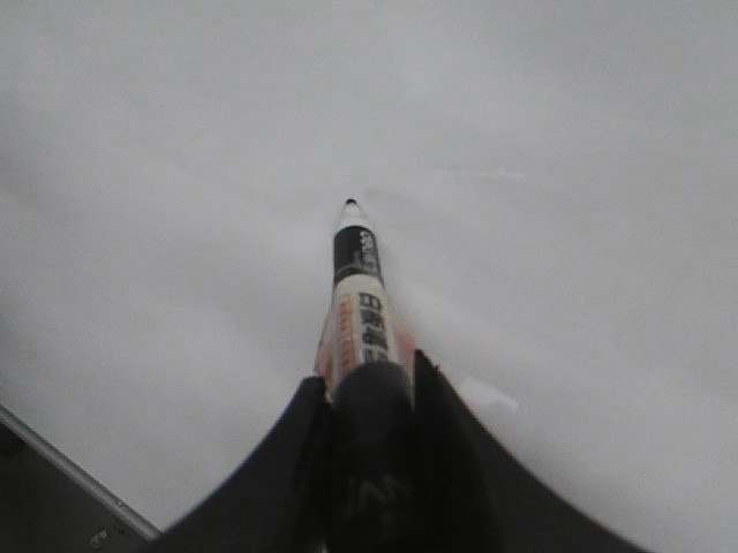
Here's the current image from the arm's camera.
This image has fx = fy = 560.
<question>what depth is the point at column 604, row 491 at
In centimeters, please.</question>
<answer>22.5 cm</answer>
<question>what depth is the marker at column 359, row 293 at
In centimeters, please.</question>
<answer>15.8 cm</answer>
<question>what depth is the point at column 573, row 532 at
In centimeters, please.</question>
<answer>6.4 cm</answer>
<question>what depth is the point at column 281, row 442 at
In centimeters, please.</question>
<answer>8.7 cm</answer>
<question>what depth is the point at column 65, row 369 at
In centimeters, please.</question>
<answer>36.0 cm</answer>
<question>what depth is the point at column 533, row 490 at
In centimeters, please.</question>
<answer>7.3 cm</answer>
